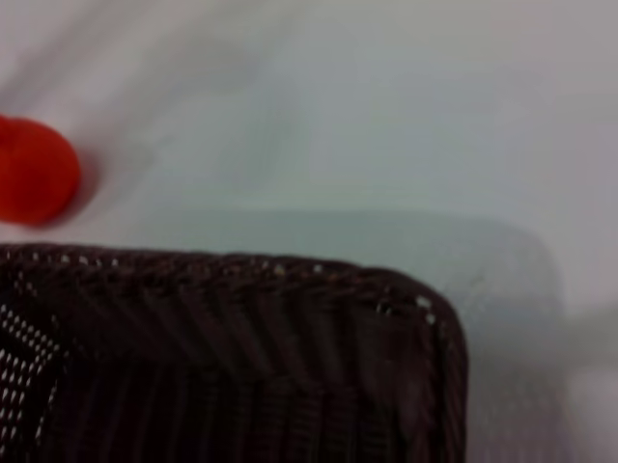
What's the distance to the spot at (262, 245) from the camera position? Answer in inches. The camera is 13.9 in from the spot at (262, 245).
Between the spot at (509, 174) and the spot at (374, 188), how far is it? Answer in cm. Roughly 7.7 cm.
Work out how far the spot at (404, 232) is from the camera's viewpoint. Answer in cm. I'd say 33.5 cm.
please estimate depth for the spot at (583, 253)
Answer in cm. About 31.1 cm.
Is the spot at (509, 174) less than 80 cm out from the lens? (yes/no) yes
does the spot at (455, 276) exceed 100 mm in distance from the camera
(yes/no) yes
